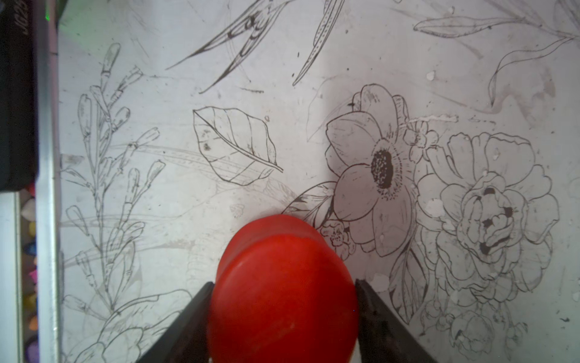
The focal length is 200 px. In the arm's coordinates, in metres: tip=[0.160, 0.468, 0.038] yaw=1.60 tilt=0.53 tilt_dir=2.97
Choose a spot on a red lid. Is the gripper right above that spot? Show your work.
Red lid: at (282, 292)
Going straight down, the gripper lands at: (286, 294)
Gap right in the picture ~ -0.004 m
Gap up in the picture ~ 0.008 m
Picture right, in the arm's axes = (cos(yaw), sin(yaw)) = (cos(1.60), sin(1.60)) = (-0.029, 1.000)
Picture up, in the arm's axes = (-sin(yaw), cos(yaw)) = (-1.000, -0.029)
Move = gap right * picture right + gap up * picture up = -0.004 * (-0.029, 1.000) + 0.008 * (-1.000, -0.029) = (-0.008, -0.004) m
New position = tip + move = (0.160, 0.468) + (-0.008, -0.004) = (0.152, 0.464) m
Distance to move = sqrt((-0.008)**2 + (-0.004)**2) = 0.009 m
Lined up (within 0.02 m)? 0.009 < 0.02, so yes
